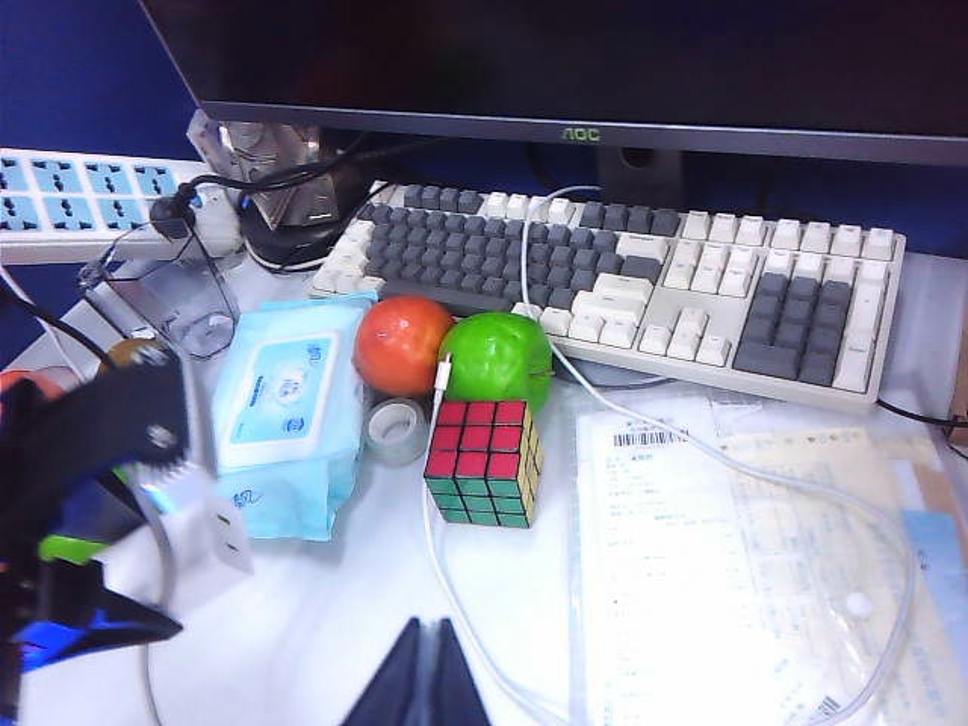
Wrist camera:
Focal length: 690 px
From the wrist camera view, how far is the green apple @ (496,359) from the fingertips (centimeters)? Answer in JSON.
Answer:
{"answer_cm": 34.9}
